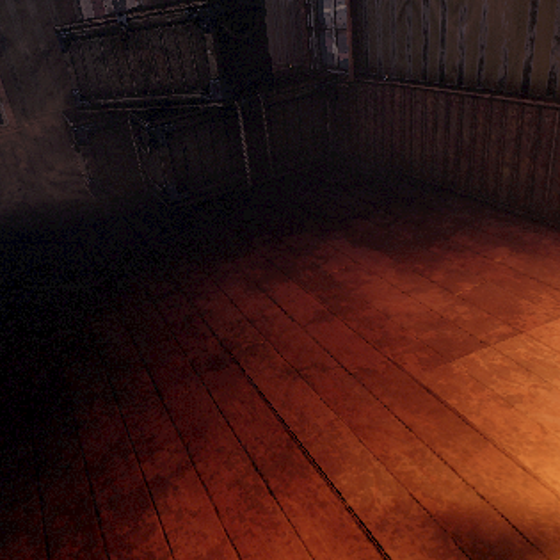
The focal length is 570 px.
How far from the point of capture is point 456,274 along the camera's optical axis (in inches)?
157

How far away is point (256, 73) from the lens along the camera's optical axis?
5.96m

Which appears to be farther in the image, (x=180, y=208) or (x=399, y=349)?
(x=180, y=208)

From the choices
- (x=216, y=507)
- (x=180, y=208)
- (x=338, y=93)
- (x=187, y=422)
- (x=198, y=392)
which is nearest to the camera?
(x=216, y=507)

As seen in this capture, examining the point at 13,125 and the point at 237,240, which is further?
the point at 13,125

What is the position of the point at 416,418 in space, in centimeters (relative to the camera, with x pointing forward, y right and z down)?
(278, 65, 68)

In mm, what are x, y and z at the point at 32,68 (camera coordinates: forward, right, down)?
(6910, -3039, -2558)

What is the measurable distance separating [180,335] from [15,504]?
59.4 inches

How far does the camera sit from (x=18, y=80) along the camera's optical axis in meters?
6.88

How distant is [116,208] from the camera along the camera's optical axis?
6.20 m

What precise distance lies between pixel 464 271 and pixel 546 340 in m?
0.90

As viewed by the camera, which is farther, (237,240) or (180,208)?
(180,208)

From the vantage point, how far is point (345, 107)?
6.53 metres

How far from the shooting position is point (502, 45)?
177 inches

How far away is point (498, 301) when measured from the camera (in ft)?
12.0

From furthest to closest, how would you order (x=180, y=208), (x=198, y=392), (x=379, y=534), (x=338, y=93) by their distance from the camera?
(x=338, y=93)
(x=180, y=208)
(x=198, y=392)
(x=379, y=534)

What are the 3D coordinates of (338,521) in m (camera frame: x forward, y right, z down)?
(2.28, 0.23, 0.99)

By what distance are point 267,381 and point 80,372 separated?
120cm

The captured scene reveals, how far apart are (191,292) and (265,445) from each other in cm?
178

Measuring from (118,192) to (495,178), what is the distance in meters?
4.03

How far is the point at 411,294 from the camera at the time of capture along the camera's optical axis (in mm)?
3836

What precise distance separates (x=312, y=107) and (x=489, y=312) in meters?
3.50

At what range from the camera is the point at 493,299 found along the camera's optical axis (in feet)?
12.0
